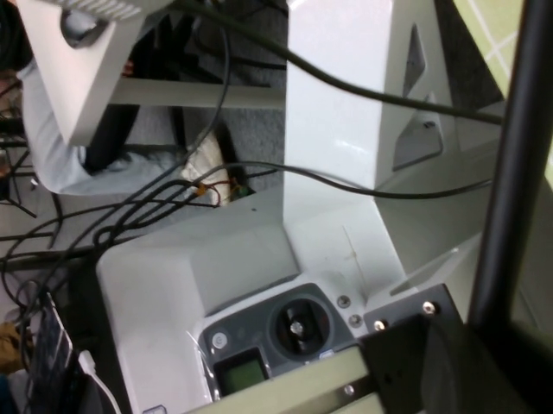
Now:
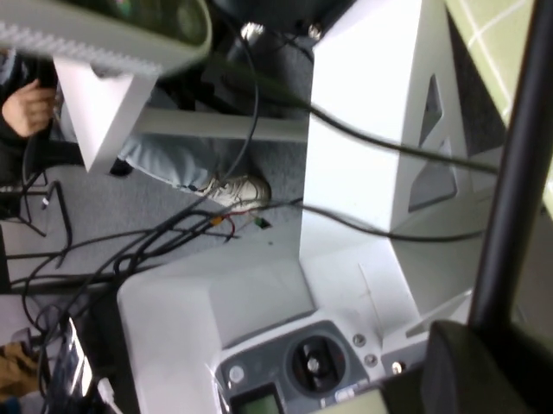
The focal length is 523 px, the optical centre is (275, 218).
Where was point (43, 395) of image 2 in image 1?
[27, 370]
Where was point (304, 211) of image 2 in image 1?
[286, 173]
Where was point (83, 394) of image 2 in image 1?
[64, 367]
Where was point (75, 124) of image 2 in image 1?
[52, 95]
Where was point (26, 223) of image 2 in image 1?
[16, 205]
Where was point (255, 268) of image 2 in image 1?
[238, 235]
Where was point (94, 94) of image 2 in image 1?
[69, 62]
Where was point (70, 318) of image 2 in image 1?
[48, 292]
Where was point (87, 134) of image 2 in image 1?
[64, 102]
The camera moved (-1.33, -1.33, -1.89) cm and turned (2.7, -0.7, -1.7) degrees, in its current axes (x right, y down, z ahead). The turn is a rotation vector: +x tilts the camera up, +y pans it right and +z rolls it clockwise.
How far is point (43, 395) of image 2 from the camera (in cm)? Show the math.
In image 1: (27, 370)
Lens distortion: small
Without the rotation = (27, 370) rotated by (-2.7, 0.7, 1.7) degrees = (26, 389)
Parallax in x = 26 - 43 = -17 px
Pixels from centre = 26 - 275 = -249 px
Depth = (focal length × move right - pixels from centre × move ahead) / parallax = (523 × (-1.33) - (-249) × (-1.89)) / (-17) = (-695.59 - 470.61) / (-17) = -1166.2 / (-17) = 68.6 cm
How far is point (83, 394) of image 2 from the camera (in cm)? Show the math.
In image 1: (64, 367)
Lens distortion: small
Without the rotation = (64, 367) rotated by (-2.7, 0.7, 1.7) degrees = (64, 387)
Parallax in x = 64 - 83 = -19 px
Pixels from centre = 64 - 275 = -211 px
Depth = (focal length × move right - pixels from centre × move ahead) / parallax = (523 × (-1.33) - (-211) × (-1.89)) / (-19) = (-695.59 - 398.79) / (-19) = -1094.38 / (-19) = 57.6 cm
